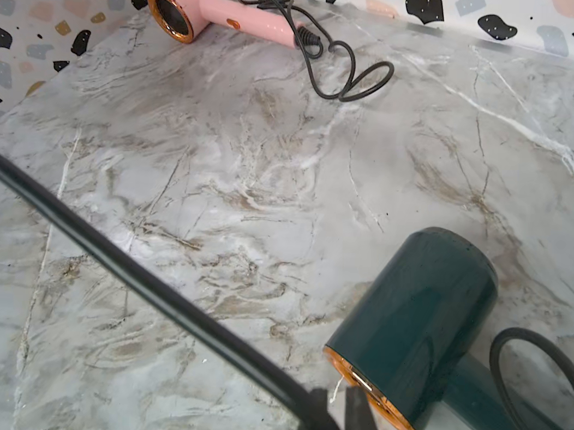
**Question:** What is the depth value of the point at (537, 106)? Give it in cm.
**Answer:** Estimated at 34.8 cm.

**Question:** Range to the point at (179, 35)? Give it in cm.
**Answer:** Around 57.3 cm.

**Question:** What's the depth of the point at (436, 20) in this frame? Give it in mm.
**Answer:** It's 476 mm away.

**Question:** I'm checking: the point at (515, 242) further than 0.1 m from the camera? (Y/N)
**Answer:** Y

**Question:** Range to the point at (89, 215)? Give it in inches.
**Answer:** That's 17.2 in.

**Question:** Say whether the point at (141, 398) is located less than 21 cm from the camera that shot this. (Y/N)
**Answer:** N

